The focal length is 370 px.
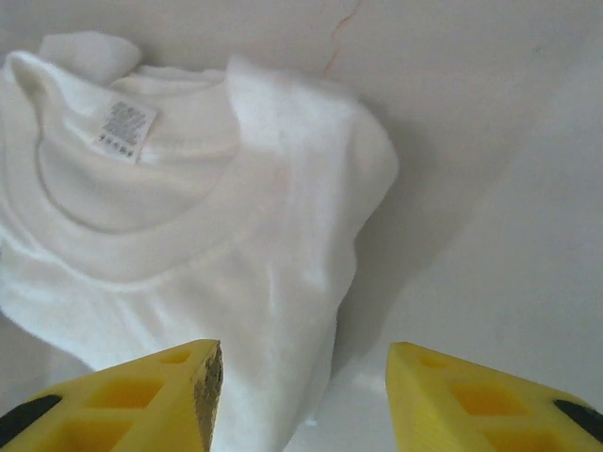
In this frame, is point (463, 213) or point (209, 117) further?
point (209, 117)

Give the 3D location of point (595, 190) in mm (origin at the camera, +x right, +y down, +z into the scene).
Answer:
(95, -11, 118)

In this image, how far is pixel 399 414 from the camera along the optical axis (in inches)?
3.27

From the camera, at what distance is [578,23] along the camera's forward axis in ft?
0.374

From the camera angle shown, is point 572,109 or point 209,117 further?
point 209,117

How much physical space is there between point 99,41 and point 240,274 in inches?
6.37

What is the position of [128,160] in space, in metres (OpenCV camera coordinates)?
(-0.082, -0.031, 0.177)

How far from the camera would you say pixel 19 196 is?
20.8 centimetres

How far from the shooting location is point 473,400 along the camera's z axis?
7.3 centimetres

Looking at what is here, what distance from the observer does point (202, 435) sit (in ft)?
0.259

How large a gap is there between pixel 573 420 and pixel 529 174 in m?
0.091

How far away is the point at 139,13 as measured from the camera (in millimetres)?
204

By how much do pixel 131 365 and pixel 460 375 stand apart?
6.6 cm

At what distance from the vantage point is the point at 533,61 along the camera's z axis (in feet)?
0.396

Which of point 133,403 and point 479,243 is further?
point 479,243

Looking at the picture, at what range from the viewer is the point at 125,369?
0.074 m

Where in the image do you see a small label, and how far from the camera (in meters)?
(125, 124), 0.176 meters

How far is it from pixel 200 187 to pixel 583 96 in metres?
0.144
